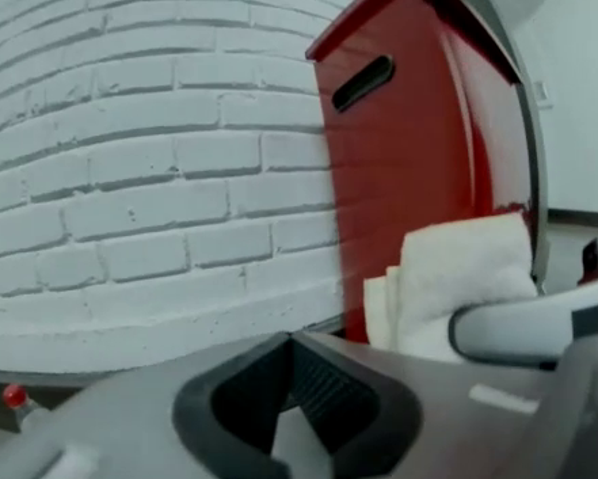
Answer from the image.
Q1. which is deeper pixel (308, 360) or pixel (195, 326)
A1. Probably pixel (195, 326).

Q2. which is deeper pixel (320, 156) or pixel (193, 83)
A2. Probably pixel (320, 156).

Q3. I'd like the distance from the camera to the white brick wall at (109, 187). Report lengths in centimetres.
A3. The depth is 19.8 centimeters.

